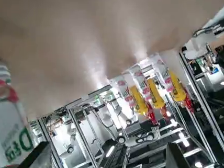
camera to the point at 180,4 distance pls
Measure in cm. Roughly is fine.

38 cm

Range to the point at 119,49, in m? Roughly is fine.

0.54 m

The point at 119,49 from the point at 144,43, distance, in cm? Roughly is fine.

12 cm

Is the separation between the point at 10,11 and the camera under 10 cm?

no

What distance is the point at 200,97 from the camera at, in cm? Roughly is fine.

134 cm

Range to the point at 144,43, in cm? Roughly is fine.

61 cm

